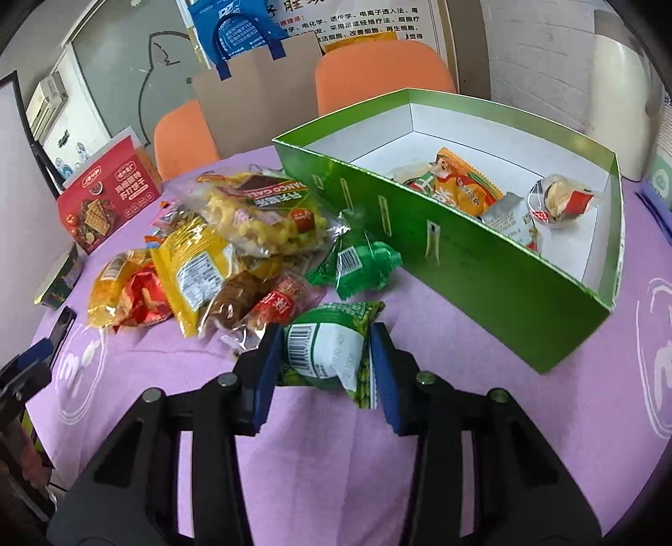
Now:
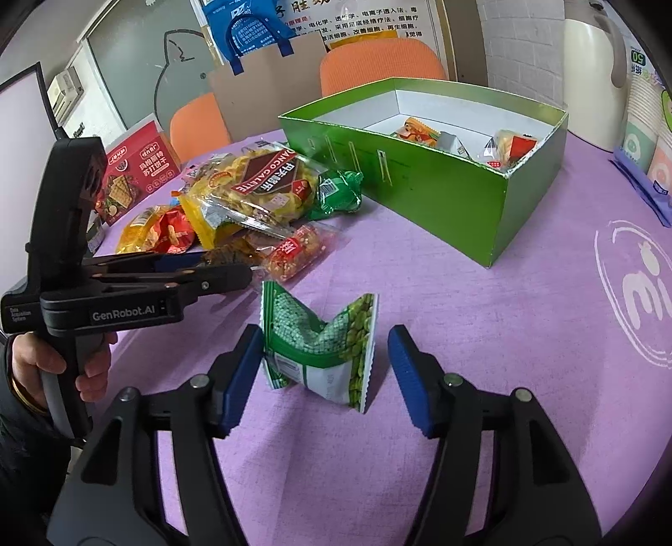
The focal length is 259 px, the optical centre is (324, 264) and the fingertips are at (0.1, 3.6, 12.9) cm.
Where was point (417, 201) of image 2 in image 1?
[469, 288]
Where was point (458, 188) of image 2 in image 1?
[538, 296]
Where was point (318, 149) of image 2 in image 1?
[326, 189]
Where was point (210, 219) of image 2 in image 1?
[188, 294]
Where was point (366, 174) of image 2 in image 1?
[395, 237]
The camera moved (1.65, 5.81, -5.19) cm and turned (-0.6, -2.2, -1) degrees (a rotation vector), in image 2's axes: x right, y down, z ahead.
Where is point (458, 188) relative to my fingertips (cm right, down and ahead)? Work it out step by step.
Same point in image 1: (538, 296)
Lens distortion: too large to triangulate
Depth by eye ≈ 12.6 cm
Right of the camera ≈ 7.5 cm
Down from the camera ≈ -4.2 cm
Offset = (right, down, depth) − fingertips = (7.5, -4.2, 12.6) − (0.1, 3.6, 12.9) = (7.4, -7.8, -0.3) cm
Would closing now pinch that exact spot? no
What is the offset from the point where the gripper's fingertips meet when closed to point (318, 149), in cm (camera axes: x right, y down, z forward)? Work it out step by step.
Same point in image 1: (326, 189)
Lens distortion: too large to triangulate
Depth by eye ≈ 24.5 cm
Right of the camera ≈ -0.6 cm
Down from the camera ≈ -11.7 cm
Offset = (right, down, depth) − fingertips = (-0.6, -11.7, 24.5) − (0.1, 3.6, 12.9) = (-0.7, -15.3, 11.6) cm
Would closing now pinch that exact spot? no
